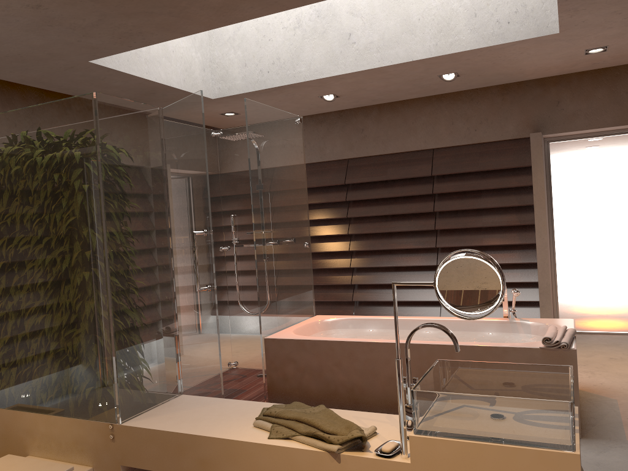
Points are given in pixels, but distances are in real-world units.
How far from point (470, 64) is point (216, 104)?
7.80ft

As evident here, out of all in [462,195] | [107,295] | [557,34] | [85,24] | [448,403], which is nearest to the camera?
[448,403]

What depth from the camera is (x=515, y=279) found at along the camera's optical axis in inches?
213

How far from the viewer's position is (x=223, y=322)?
195 inches

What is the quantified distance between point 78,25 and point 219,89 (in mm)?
1971

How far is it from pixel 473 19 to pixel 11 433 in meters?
3.86

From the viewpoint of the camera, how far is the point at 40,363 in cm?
213

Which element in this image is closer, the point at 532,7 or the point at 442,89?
the point at 532,7

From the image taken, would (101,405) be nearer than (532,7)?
Yes

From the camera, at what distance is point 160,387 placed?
216 centimetres

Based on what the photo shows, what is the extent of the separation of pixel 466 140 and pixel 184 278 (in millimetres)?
3299

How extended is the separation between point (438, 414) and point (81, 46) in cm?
315

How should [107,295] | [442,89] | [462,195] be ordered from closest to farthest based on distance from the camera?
1. [107,295]
2. [442,89]
3. [462,195]

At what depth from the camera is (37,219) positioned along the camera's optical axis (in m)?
2.10

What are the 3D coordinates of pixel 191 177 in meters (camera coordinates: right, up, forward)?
(-0.83, 0.39, 3.70)

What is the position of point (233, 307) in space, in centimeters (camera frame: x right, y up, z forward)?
(-74, -66, 502)

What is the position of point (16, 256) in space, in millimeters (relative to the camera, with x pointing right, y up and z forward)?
(-1183, -84, 2161)

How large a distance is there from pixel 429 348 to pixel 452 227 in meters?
2.51

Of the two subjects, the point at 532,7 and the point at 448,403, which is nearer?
the point at 448,403

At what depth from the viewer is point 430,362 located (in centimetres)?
336

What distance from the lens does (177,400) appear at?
221 centimetres

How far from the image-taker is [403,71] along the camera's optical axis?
4518mm

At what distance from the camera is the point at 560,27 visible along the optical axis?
3.68m
